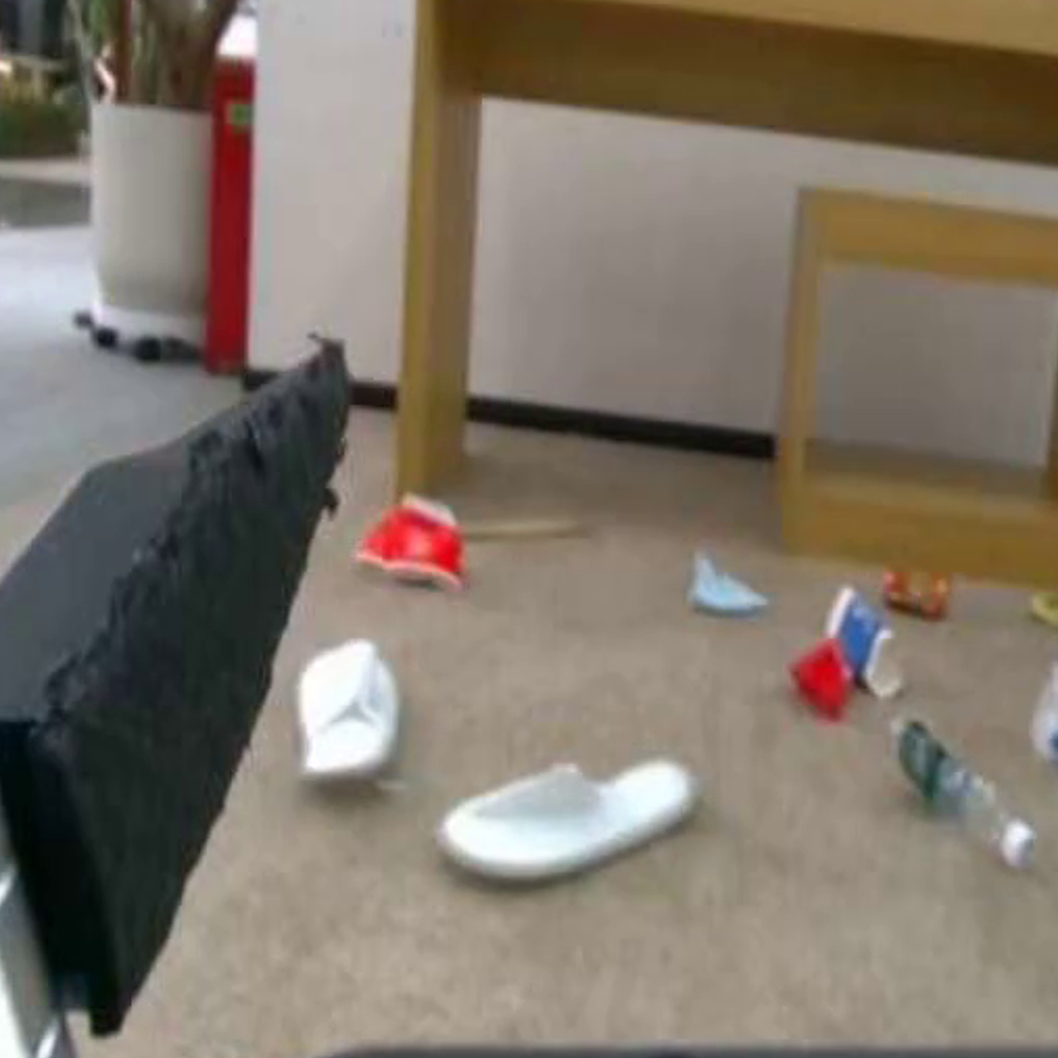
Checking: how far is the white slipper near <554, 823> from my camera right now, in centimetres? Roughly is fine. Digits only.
88
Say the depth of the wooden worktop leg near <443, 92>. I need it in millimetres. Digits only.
1661
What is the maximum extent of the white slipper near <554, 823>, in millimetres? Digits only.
236
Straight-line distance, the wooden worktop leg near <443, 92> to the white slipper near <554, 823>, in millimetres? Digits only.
1057
